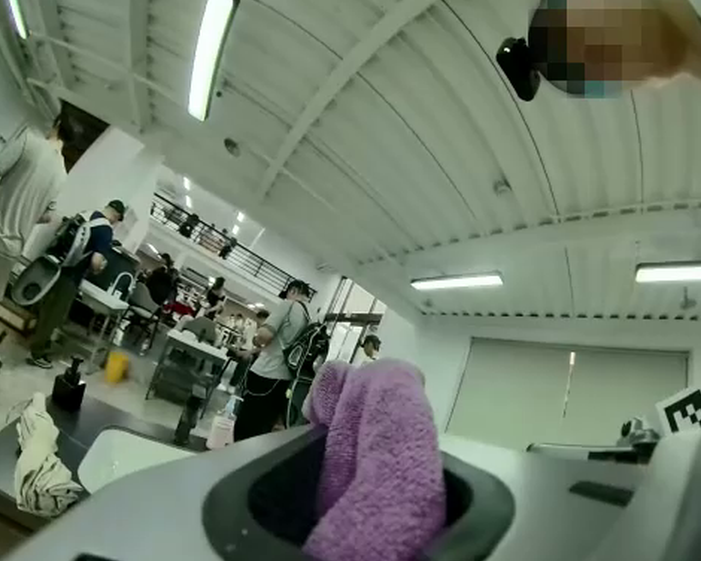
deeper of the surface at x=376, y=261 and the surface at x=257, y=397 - The surface at x=376, y=261.
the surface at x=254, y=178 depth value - 9.0 feet.
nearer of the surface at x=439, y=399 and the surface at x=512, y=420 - The surface at x=512, y=420.
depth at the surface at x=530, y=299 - 8.7 feet.
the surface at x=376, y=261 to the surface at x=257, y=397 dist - 8.7 feet.
